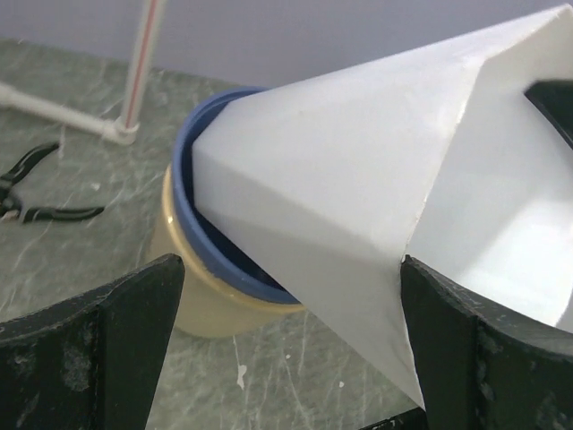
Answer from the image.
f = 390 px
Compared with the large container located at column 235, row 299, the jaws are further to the right in the image.
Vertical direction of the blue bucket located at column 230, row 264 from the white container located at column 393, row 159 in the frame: down
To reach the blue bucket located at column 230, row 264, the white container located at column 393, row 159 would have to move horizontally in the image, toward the left.
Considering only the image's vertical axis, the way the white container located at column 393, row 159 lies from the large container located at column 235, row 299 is up.
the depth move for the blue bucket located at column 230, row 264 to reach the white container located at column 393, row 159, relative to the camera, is closer
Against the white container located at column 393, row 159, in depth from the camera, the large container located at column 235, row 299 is farther.
